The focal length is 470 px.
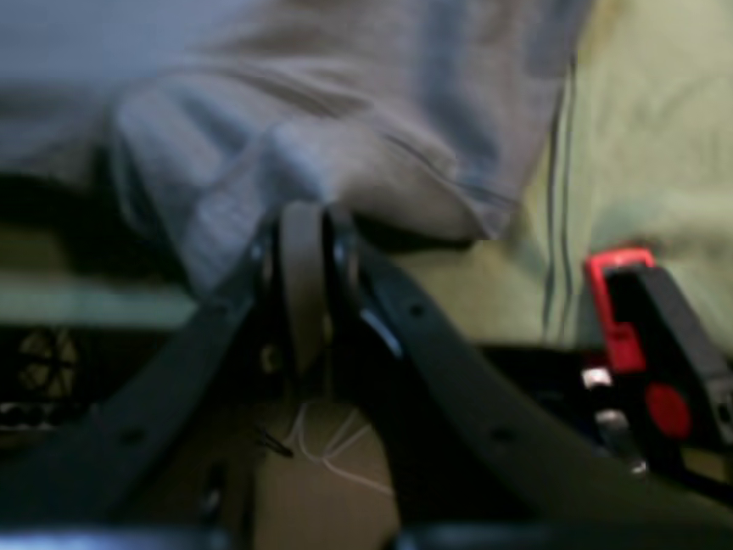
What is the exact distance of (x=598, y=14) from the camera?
10.38 inches

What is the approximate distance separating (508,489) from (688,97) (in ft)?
0.929

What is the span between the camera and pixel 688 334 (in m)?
0.204

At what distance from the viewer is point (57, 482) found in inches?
1.89

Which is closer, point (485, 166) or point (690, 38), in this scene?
point (485, 166)

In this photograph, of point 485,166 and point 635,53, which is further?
point 635,53

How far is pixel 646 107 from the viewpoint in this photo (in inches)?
10.18

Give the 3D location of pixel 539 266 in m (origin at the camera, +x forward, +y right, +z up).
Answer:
(0.240, 0.085, 0.004)

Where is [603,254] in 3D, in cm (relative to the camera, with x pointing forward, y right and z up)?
(24.2, 11.6, 1.0)

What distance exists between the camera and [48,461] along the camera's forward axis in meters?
0.051

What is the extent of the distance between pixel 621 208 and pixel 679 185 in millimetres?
33

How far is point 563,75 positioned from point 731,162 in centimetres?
9.6

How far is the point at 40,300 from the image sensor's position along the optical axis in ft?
0.710

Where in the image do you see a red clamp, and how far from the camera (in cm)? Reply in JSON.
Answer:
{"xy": [617, 310], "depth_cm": 23.1}

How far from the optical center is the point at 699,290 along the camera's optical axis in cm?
24.3

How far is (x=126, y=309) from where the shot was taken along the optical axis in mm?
220

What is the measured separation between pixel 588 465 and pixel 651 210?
0.759ft
